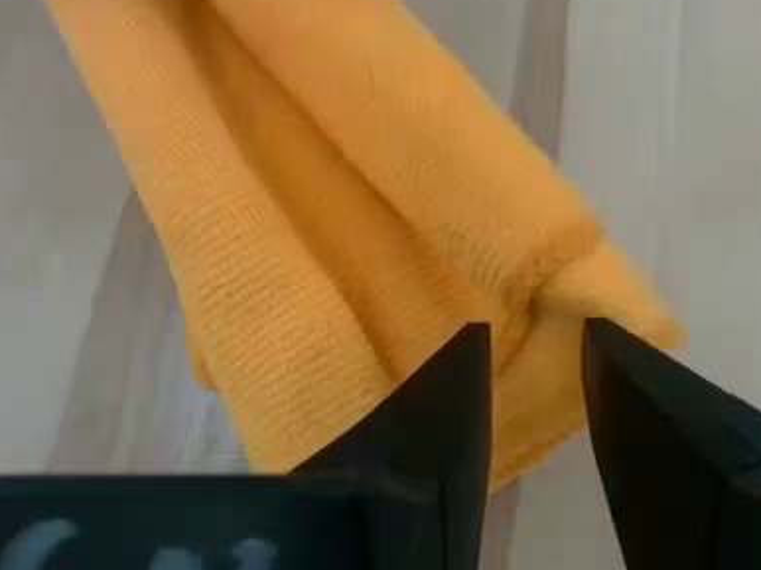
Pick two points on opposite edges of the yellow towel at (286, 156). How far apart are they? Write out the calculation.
Real size ≈ 6.1 cm
Edges: (166, 247), (437, 44)
Size in pixels = √((437 − 166)² + (247 − 44)²) = 339 px
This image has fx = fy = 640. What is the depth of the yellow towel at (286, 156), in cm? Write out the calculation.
Depth = focal length × real size ÷ size in pixels = 640 × 6.1 ÷ 339 = 11.5 cm
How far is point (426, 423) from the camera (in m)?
0.07
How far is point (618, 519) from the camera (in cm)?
8.8
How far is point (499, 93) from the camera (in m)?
0.17
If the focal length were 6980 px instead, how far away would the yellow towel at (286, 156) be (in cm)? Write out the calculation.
Depth = focal length × real size ÷ size in pixels = 6980 × 6.1 ÷ 339 = 125.6 cm
